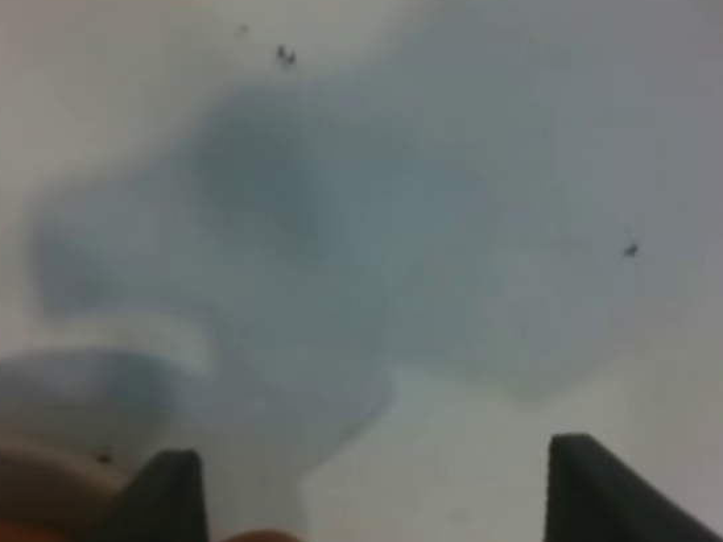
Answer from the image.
From the camera, how far is point (334,361)? Report lengths in cm.
Answer: about 15.8 cm
Does point (122,199) fall at a range of less than 10 cm from the camera? Write 1 for yes and 0 for no.
Answer: 0
Say the depth of point (230,144). Report lengths in cm.
Answer: about 14.7 cm
Could you tell me how far apart point (238,404) and point (206,413) really are? Report lengths in cm.
Answer: about 0.6 cm
distance point (122,199) and point (230,144)
Report lengths in cm.
Answer: about 2.2 cm
